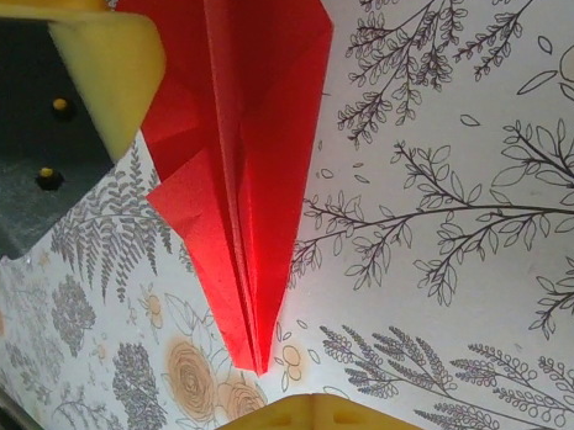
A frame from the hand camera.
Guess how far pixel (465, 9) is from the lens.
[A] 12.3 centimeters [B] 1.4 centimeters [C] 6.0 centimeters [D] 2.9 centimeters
A
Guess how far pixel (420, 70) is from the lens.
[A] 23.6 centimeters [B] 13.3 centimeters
B
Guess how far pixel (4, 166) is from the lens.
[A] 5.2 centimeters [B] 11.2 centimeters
B
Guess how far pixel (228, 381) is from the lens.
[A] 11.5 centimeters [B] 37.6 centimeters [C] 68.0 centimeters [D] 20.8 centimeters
D
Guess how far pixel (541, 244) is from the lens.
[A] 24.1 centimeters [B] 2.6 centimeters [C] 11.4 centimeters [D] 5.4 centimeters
C
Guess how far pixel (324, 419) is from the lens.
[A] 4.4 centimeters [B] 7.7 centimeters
B
